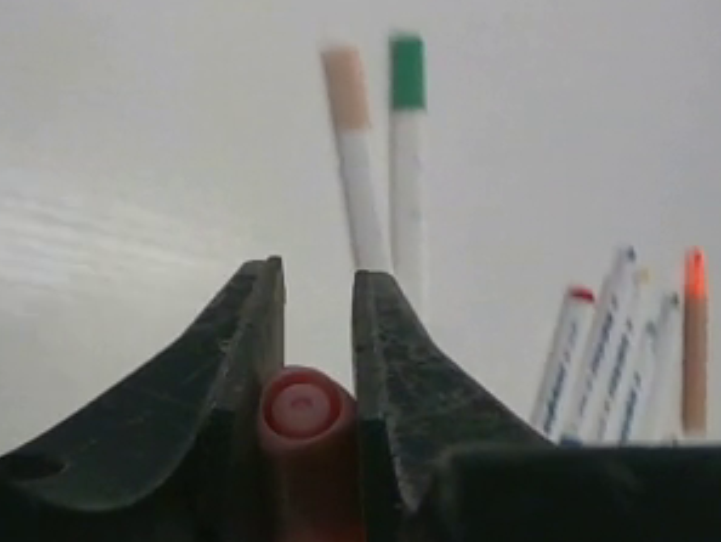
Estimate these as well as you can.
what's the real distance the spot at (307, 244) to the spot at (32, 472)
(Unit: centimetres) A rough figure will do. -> 28cm
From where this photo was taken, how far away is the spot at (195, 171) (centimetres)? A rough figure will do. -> 32cm
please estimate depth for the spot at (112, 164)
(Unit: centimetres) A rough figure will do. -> 29cm
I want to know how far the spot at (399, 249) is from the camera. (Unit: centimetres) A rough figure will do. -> 38cm
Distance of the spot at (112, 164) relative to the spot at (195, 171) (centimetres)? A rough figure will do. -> 3cm
